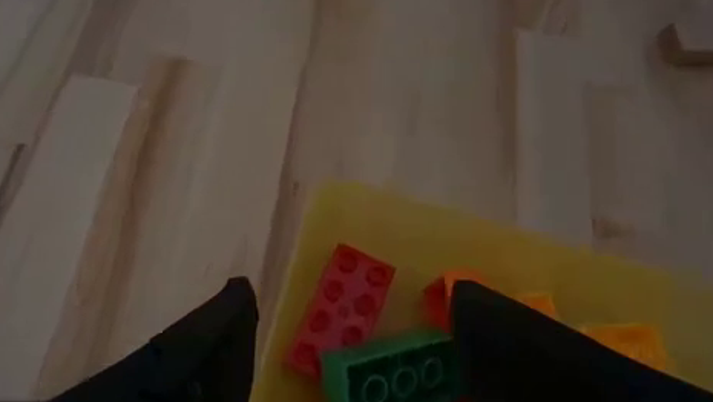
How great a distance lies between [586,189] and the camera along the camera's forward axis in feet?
1.026

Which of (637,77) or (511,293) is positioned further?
(637,77)

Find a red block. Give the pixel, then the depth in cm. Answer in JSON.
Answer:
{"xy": [341, 301], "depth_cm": 23.2}

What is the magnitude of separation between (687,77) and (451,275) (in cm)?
25.3

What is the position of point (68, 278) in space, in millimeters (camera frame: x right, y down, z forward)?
(-145, 39, 236)

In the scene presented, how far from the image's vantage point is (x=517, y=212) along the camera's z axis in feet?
0.977

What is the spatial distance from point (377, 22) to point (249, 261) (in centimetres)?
18.5

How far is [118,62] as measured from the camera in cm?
29.1

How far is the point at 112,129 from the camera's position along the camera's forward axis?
0.894 feet

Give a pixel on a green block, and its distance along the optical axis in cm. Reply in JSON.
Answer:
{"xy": [390, 382], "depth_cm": 20.8}

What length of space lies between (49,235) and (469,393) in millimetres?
233

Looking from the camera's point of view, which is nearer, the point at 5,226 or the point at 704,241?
the point at 5,226

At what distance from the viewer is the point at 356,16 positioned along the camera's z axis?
1.103 feet

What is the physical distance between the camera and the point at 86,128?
270 millimetres

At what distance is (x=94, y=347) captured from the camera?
0.226 m

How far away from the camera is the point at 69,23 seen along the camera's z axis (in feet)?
0.970

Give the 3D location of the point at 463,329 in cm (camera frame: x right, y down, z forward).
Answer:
(2.1, 2.6, 10.0)

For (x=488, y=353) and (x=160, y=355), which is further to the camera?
(x=488, y=353)

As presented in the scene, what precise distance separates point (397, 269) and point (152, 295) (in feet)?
0.422
